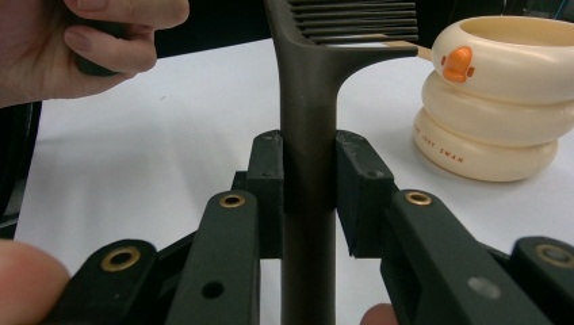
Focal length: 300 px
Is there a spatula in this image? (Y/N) N.
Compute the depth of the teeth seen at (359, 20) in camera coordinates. 9.7 centimetres.
